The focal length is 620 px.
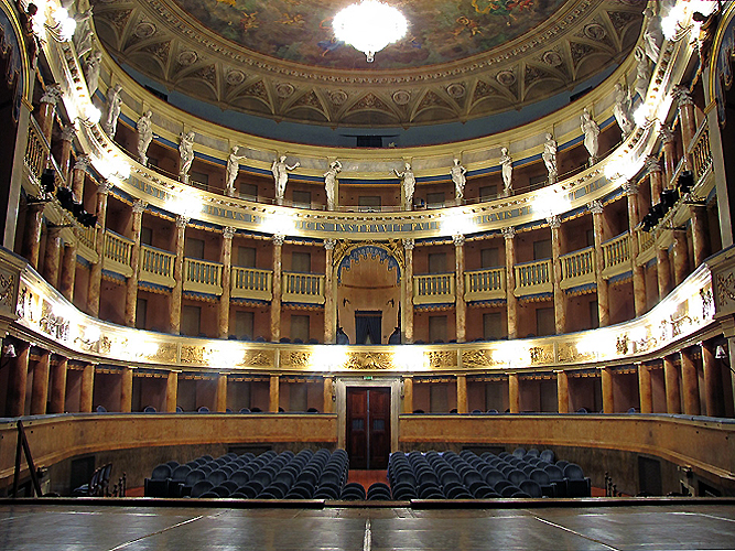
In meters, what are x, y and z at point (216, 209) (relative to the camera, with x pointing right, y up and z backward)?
(-6.43, 2.79, -26.63)

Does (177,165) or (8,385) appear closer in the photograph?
(8,385)

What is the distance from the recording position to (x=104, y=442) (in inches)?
740

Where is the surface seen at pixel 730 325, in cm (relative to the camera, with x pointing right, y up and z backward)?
(668, -92, -1151)

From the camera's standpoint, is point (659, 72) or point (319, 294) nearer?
point (659, 72)

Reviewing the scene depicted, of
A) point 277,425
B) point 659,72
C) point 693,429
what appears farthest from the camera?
point 277,425

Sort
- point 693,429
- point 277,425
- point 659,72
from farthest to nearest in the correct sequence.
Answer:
point 277,425
point 659,72
point 693,429

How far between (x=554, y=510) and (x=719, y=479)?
6155mm

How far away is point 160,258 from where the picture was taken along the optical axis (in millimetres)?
25008

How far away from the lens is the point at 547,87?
28118 millimetres

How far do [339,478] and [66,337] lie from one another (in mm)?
9586

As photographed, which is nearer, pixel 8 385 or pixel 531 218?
pixel 8 385

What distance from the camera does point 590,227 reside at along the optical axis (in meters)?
26.8

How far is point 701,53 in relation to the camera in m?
12.6

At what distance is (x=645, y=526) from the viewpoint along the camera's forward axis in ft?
16.6

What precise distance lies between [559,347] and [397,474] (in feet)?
47.1

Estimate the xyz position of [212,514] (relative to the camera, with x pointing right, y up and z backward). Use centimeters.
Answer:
(-150, -230, -602)

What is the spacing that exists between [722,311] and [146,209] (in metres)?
20.3

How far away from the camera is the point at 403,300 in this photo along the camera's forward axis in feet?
92.9

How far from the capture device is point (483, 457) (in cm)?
1650

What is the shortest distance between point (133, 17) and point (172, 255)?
9.15 m

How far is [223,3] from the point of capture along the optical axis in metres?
23.7

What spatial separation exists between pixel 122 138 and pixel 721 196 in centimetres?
2159
